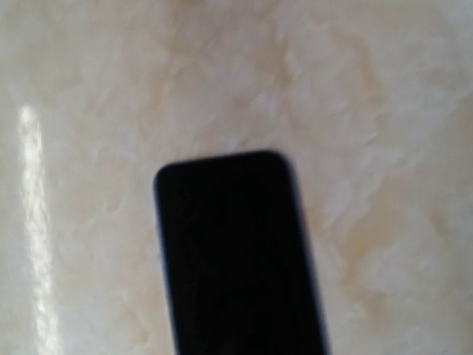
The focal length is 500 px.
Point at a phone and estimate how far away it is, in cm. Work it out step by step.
Position in the image: (243, 306)
Endpoints: (167, 283), (308, 262)
Span in the image = sqrt((308 - 167)**2 + (283 - 262)**2) = 143 px
Actual span ~ 7.0 cm
Depth = focal length * actual span / span in the image = 500 * 7.0 / 143 = 24.5 cm
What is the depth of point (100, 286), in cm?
23.9
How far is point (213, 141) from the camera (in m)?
0.268
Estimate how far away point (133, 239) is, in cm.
24.8
